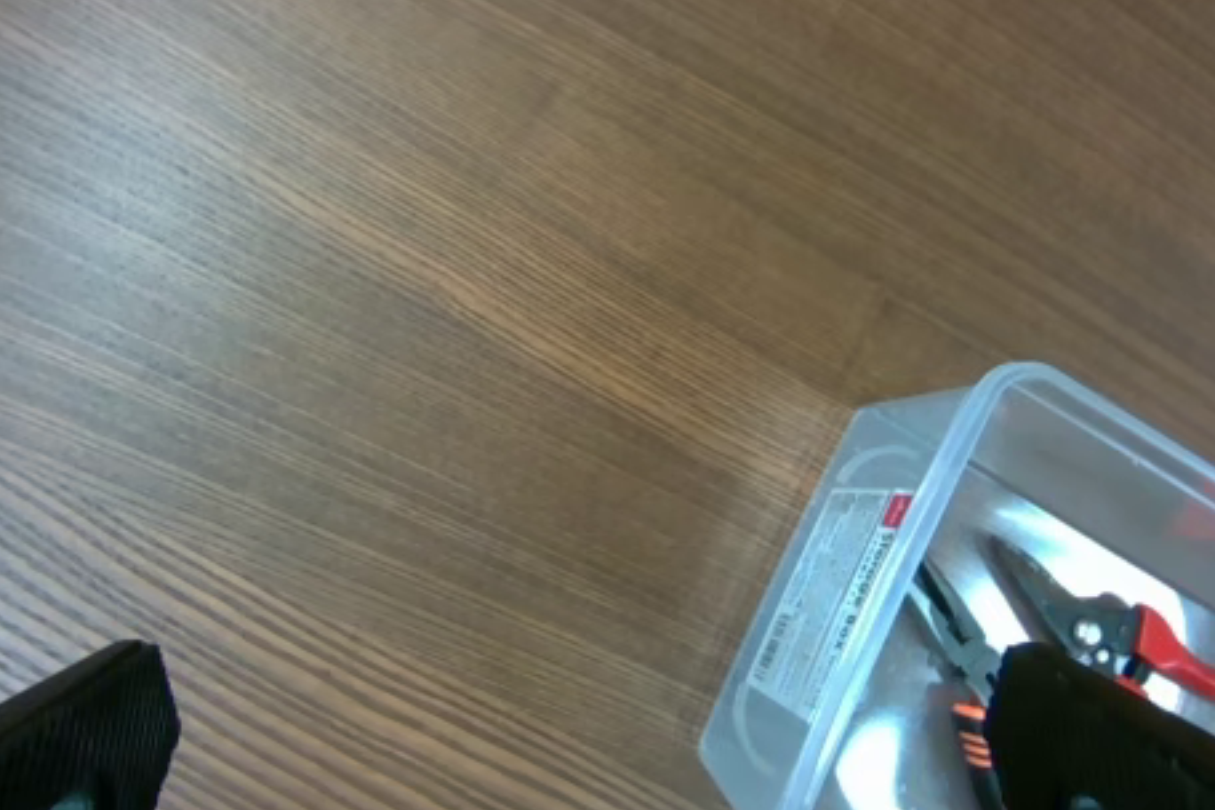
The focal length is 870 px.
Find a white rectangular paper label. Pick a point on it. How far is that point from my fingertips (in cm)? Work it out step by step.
Where the fingertips would meet: pixel (578, 685), depth ≈ 9.5 cm
White rectangular paper label: pixel (861, 518), depth ≈ 29.4 cm
Forward = object depth − fingertip depth = 29.4 − 9.5 = 19.9 cm
Right of the fingertips ≈ 9.4 cm
Down from the fingertips ≈ 1.4 cm
Straight-line distance = √(forward² + right² + down²) = √(19.9² + 9.4² + 1.4²) = 22.1 cm
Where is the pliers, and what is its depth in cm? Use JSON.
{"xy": [1115, 638], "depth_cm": 36.8}
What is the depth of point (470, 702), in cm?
32.3
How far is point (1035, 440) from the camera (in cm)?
32.9
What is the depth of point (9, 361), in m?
0.296
